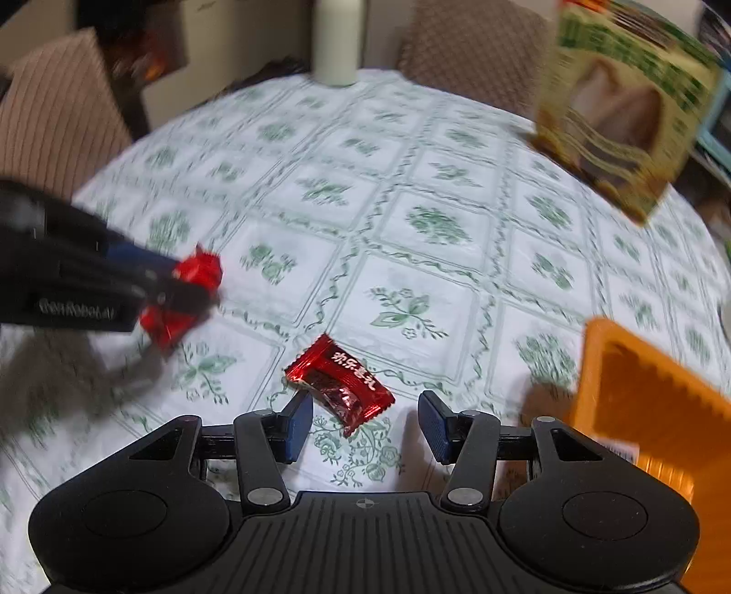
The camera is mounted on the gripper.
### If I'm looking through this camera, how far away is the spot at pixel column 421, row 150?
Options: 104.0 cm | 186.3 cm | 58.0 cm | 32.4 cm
32.4 cm

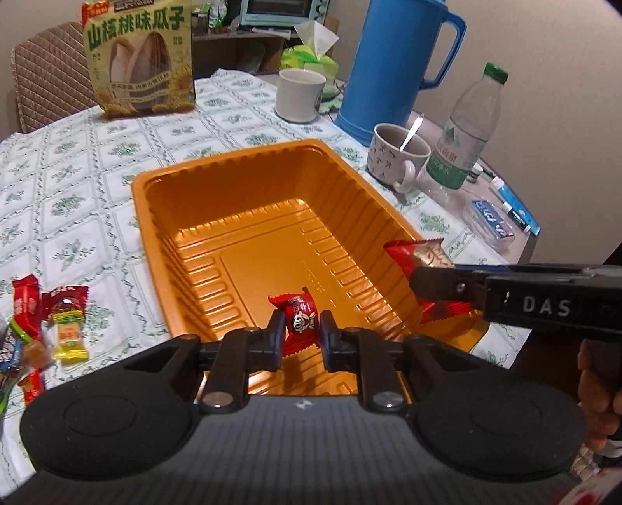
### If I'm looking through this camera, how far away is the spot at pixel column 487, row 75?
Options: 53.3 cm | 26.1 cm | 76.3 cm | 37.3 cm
26.1 cm

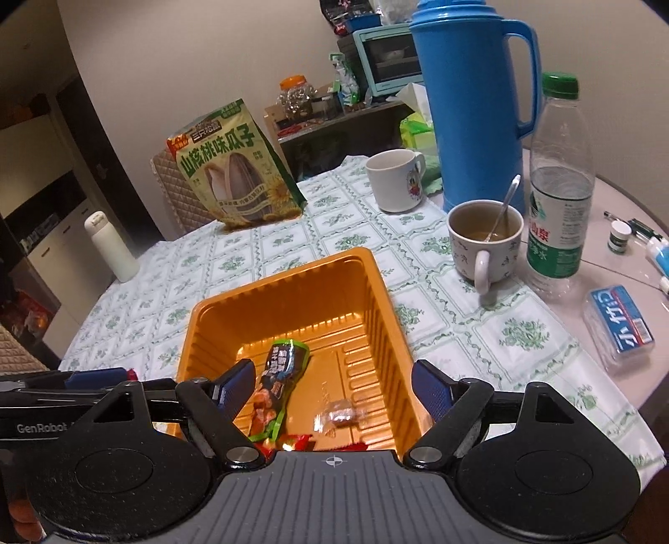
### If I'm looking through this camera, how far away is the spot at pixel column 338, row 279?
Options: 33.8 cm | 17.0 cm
33.8 cm

